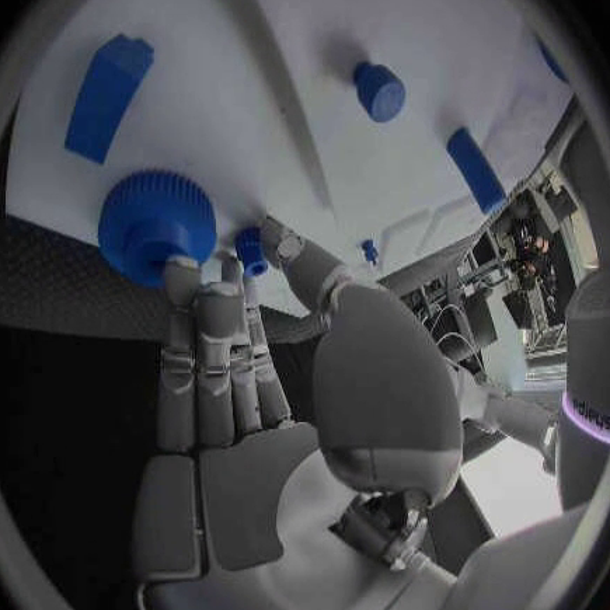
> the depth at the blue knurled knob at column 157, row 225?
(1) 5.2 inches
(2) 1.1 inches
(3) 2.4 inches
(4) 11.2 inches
(3)
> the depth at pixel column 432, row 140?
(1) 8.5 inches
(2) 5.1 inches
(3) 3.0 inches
(3)
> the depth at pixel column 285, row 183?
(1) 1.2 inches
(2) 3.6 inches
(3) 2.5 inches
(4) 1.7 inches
(2)
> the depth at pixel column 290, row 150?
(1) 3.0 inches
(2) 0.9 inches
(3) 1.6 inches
(1)
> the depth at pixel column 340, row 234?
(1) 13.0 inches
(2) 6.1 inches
(2)
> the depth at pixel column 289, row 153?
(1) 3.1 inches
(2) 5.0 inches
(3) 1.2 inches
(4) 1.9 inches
(1)
